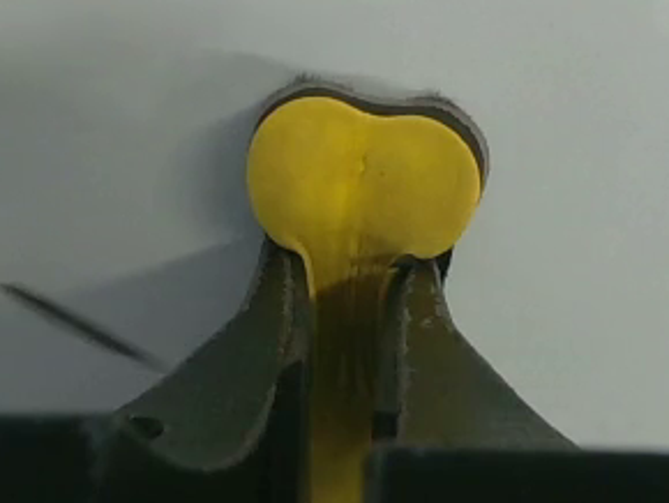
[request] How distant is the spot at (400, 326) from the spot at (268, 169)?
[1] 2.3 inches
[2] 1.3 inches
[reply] [2] 1.3 inches
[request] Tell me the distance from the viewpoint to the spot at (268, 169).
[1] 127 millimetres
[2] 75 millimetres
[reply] [1] 127 millimetres
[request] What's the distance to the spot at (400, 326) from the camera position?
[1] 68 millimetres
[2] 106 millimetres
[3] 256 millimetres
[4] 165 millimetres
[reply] [2] 106 millimetres
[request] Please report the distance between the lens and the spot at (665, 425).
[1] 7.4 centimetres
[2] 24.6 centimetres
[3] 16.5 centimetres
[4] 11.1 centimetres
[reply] [3] 16.5 centimetres
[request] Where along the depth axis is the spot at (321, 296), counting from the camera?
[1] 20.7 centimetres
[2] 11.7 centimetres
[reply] [2] 11.7 centimetres
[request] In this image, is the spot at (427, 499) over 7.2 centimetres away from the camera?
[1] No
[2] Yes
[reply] [1] No
